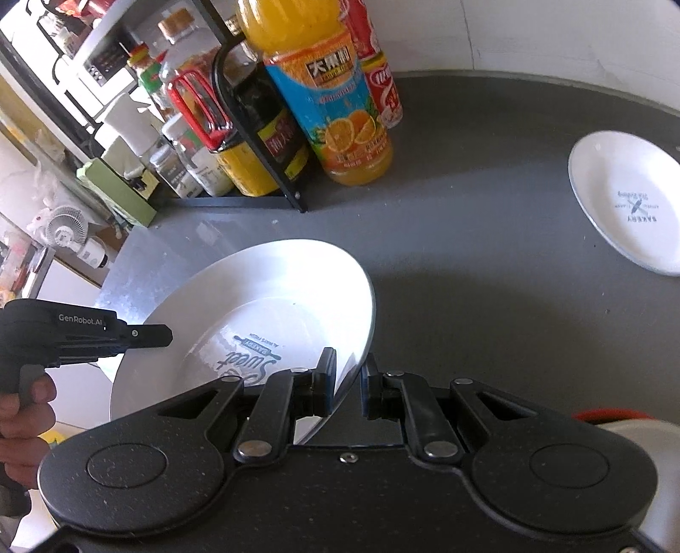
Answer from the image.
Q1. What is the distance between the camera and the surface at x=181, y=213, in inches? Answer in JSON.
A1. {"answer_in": 18.4}

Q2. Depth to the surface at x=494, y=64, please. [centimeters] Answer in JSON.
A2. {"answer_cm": 29.8}

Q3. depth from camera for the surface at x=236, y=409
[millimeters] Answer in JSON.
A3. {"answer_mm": 79}

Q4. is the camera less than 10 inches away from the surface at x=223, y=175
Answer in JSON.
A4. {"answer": false}

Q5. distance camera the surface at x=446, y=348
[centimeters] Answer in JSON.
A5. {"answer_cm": 23.6}

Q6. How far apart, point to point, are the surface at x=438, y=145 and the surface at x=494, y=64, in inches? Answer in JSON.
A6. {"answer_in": 5.6}

